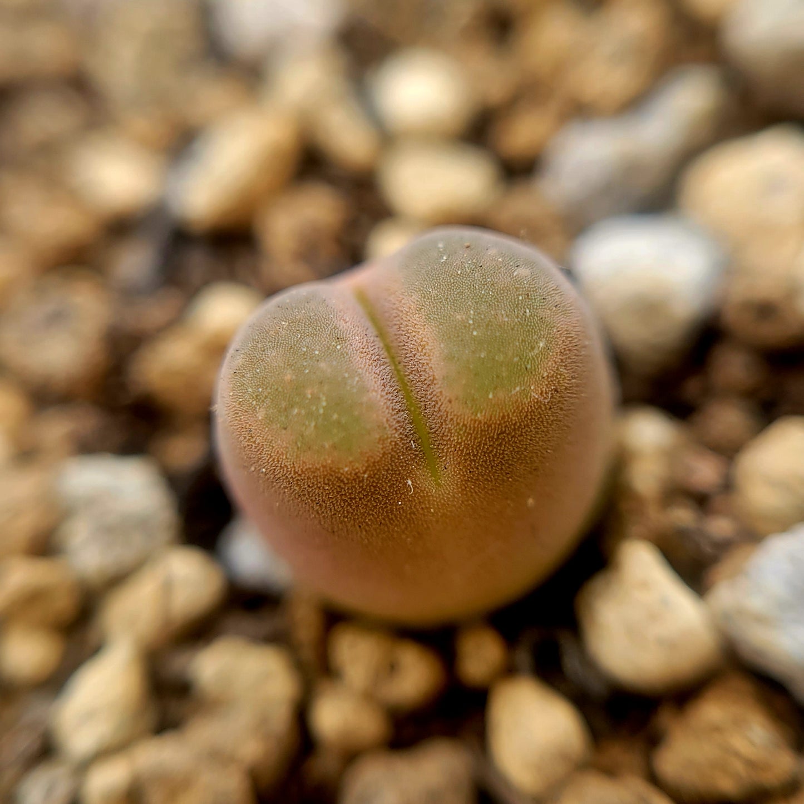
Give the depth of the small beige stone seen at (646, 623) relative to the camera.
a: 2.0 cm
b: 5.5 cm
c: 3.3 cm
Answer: c
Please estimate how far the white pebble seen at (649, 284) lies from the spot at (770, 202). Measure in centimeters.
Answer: 0.6 cm.
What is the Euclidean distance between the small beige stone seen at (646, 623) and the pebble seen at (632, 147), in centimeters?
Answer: 2.0 cm.
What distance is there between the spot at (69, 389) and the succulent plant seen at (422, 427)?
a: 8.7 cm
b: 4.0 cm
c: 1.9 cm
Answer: c
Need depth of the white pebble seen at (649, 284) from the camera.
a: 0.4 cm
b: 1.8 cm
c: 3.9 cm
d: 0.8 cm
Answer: c
